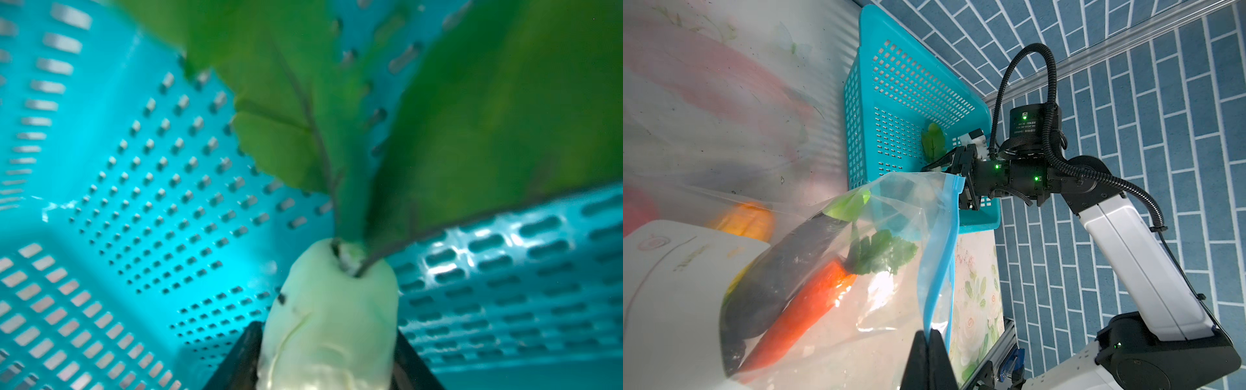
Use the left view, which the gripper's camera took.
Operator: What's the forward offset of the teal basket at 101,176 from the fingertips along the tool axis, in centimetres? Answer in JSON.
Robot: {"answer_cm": 5.9}
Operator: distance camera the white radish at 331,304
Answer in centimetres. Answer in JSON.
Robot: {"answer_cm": 6.6}
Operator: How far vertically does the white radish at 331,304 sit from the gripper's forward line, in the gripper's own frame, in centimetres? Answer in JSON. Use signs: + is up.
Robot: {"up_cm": 3.3}
